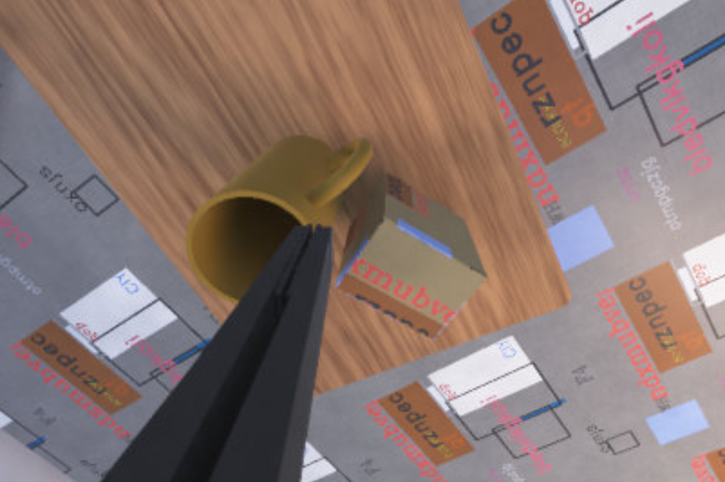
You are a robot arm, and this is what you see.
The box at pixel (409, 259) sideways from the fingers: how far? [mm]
right: 34
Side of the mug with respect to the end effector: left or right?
left
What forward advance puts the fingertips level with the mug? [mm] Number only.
143
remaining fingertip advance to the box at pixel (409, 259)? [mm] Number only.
96
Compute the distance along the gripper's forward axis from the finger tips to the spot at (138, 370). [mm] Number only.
188
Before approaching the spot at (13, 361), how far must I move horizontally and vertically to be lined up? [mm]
left: 340, down: 227
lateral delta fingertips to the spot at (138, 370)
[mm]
left: 220
